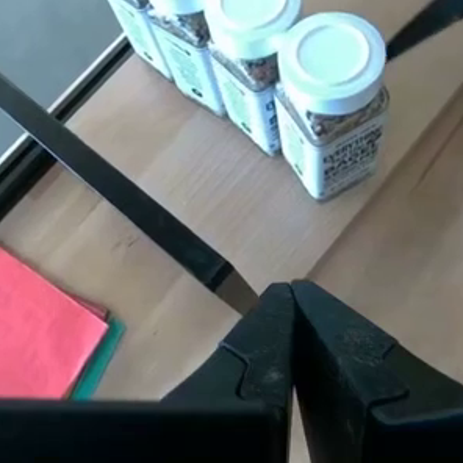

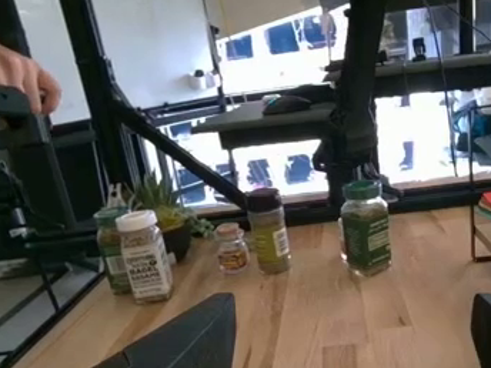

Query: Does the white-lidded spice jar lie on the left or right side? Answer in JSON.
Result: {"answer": "left"}
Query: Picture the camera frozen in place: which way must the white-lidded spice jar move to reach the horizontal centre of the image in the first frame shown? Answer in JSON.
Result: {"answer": "left"}
